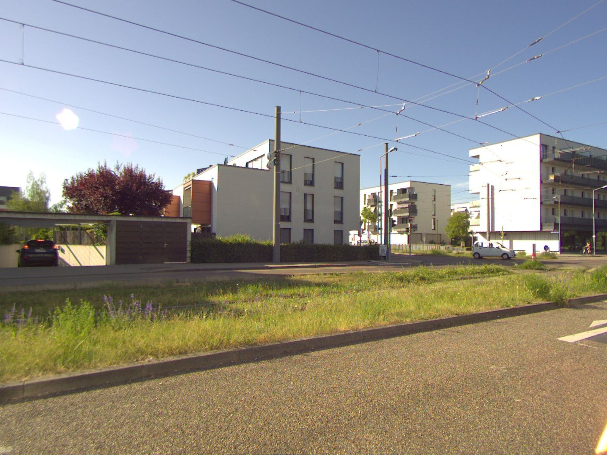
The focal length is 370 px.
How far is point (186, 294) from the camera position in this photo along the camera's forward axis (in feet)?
29.8

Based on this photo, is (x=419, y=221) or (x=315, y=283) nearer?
(x=315, y=283)

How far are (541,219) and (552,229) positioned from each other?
2.29 m

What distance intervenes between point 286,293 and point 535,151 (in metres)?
57.3

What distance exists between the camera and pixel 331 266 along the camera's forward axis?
64.7 feet

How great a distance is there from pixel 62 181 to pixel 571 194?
6782 cm

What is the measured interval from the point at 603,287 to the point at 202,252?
18203 millimetres

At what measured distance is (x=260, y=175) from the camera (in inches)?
1127

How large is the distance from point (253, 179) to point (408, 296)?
826 inches

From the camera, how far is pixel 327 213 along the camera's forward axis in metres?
32.4

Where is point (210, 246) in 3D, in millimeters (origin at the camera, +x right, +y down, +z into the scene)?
(-5636, 1103, 22265)

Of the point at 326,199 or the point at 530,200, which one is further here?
the point at 530,200

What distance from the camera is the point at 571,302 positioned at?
28.3ft

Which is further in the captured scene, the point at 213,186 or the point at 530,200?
the point at 530,200

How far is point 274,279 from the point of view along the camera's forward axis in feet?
42.3

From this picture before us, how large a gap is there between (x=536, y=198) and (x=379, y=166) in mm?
35299

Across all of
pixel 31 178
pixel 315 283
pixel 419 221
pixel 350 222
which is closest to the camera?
pixel 315 283

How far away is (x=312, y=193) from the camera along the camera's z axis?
31.4 m

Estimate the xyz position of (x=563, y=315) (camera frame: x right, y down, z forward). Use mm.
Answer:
(4842, 1587, 7240)

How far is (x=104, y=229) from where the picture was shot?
2245 centimetres

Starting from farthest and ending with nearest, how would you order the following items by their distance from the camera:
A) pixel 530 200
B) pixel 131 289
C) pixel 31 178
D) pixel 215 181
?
pixel 530 200, pixel 31 178, pixel 215 181, pixel 131 289

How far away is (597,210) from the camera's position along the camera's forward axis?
210 ft

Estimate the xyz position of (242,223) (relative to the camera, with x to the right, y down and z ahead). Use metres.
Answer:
(-4.56, -0.31, 27.68)
